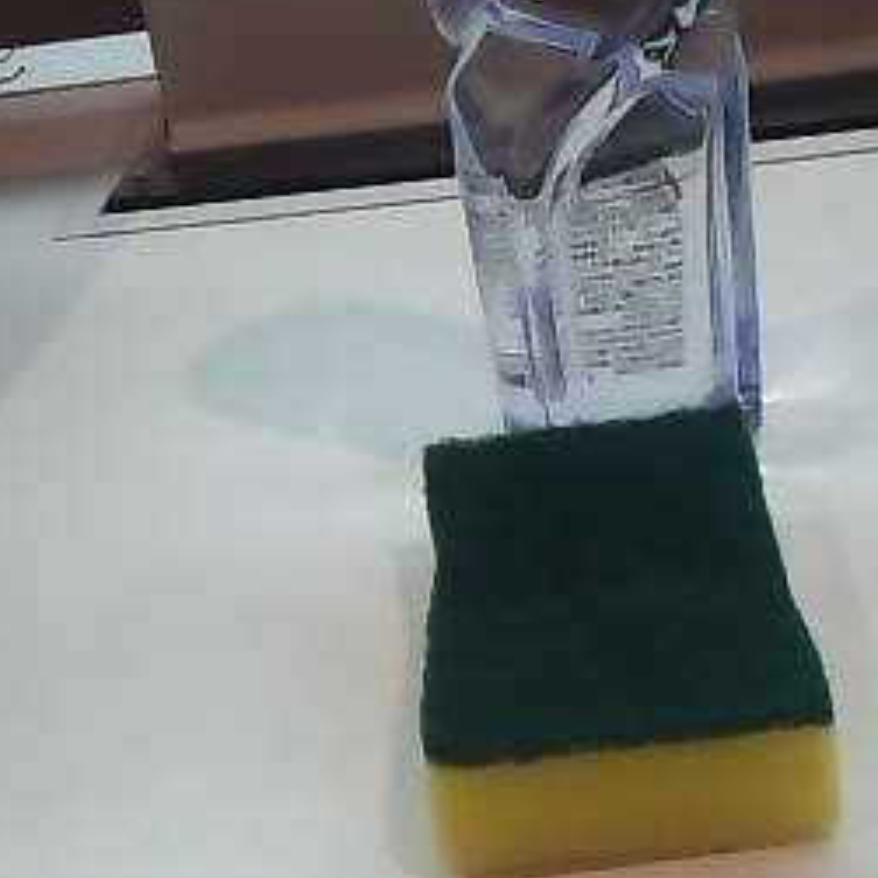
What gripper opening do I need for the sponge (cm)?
6.6 centimeters

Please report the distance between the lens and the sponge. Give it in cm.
26.7 centimeters

